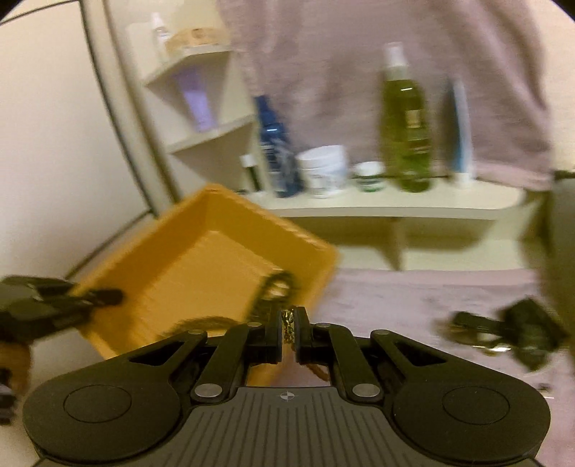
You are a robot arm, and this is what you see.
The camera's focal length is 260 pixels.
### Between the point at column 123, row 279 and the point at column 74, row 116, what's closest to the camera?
the point at column 123, row 279

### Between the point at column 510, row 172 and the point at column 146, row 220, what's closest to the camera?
the point at column 510, row 172

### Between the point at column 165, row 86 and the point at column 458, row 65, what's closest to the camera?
the point at column 458, row 65

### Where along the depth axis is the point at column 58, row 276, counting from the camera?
15.5 inches

